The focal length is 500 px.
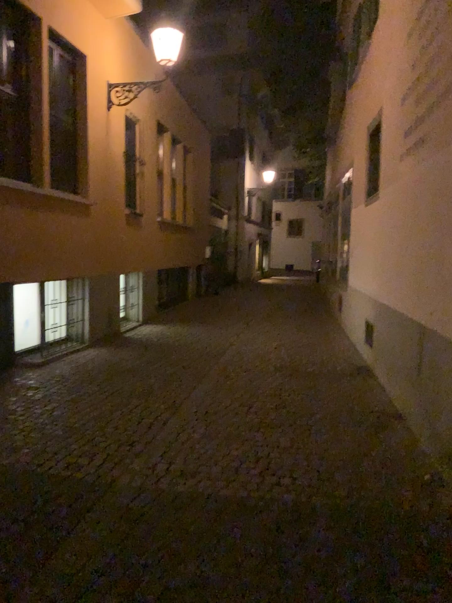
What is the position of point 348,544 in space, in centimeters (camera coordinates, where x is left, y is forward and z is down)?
(-64, 259, 129)

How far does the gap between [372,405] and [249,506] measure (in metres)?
2.21

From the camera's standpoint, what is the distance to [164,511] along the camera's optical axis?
295cm

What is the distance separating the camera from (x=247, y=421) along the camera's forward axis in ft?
14.4

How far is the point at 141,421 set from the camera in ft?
14.3

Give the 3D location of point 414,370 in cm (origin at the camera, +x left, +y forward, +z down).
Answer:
(-153, 404, 60)

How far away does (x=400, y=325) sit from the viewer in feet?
14.5

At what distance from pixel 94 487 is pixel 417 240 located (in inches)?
119

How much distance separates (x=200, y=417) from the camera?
4.50 m

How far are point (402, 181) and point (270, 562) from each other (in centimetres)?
333

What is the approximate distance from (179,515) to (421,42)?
391 centimetres

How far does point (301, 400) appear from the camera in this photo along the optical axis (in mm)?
4984

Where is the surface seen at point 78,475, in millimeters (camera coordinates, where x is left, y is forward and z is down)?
(988, 3359, 1212)

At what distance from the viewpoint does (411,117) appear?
418 cm

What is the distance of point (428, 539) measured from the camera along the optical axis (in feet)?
8.53

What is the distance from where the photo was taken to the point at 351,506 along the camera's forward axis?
9.76 feet

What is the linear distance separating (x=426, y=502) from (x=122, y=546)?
1.76 m
